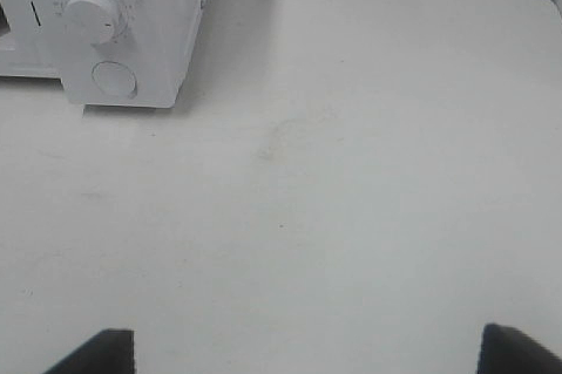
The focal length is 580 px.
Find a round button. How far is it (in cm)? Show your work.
Pixel: (114, 79)
Edges: (93, 79), (135, 79)
Span in pixels = 135 - 93 = 42 px
Physical span ~ 3.5 cm
Depth = focal length * physical span / span in pixels = 580 * 3.5 / 42 = 48.3 cm
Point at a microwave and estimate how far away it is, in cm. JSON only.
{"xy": [107, 26], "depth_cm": 43.2}
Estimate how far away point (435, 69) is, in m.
0.585
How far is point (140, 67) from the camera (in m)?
0.478
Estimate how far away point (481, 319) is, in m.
0.395
